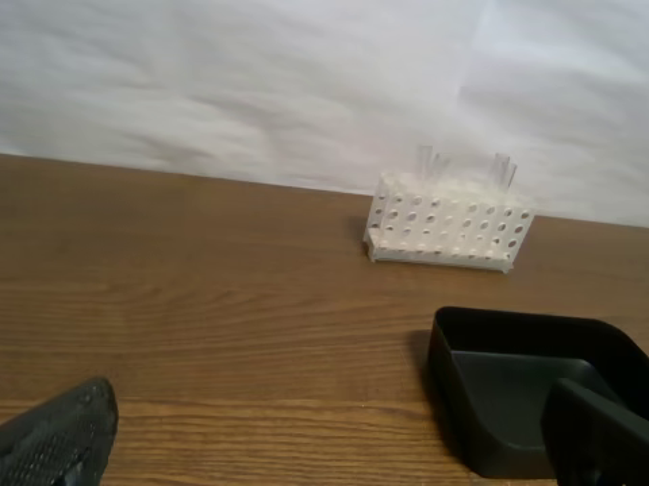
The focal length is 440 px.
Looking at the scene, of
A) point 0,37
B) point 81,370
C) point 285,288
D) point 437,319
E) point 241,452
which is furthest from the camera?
point 0,37

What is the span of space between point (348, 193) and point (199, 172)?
218 millimetres

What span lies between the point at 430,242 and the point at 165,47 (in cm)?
39.7

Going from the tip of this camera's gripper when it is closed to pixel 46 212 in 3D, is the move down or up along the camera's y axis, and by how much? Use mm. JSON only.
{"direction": "up", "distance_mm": 68}

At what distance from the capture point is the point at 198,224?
1.645ft

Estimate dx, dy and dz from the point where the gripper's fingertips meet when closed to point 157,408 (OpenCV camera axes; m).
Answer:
(-0.110, 0.073, 0.191)

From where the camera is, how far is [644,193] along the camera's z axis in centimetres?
73.9

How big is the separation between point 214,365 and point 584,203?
0.679 meters

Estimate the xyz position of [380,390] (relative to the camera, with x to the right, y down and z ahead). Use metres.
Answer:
(0.043, 0.113, 0.334)

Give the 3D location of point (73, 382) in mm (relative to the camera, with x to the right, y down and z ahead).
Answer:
(-168, 94, 291)

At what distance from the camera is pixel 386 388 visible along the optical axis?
1.108ft

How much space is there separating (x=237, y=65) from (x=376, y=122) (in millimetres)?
201

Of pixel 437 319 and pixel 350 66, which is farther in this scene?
pixel 350 66

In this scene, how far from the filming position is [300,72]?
56.8 centimetres

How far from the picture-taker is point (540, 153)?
0.674m

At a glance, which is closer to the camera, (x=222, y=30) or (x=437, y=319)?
(x=437, y=319)

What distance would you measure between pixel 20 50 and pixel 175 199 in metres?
0.248

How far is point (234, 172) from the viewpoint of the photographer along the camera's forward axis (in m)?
0.626

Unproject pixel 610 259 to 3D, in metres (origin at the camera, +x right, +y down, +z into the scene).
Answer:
(0.417, 0.025, 0.634)

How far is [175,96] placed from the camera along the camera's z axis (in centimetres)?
56.4

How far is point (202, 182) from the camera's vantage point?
1.963 ft

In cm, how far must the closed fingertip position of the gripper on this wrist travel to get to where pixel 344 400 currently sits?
23.7

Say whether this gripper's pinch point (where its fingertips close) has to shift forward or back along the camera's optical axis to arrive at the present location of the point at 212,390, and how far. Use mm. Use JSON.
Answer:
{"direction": "forward", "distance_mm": 211}

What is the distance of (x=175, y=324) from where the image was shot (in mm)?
357

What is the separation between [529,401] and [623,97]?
526 mm

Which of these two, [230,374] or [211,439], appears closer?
[211,439]

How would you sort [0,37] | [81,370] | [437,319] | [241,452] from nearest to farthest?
[241,452], [81,370], [437,319], [0,37]
